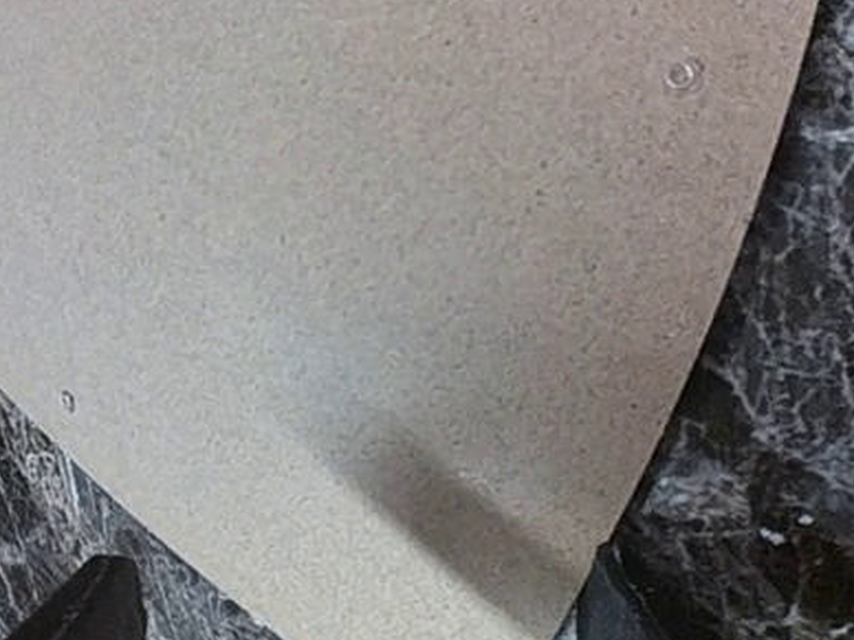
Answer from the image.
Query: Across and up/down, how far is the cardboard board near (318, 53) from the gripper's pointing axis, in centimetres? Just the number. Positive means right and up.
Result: (-1, 6)
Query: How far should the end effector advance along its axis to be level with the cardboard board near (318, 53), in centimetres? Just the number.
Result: 6
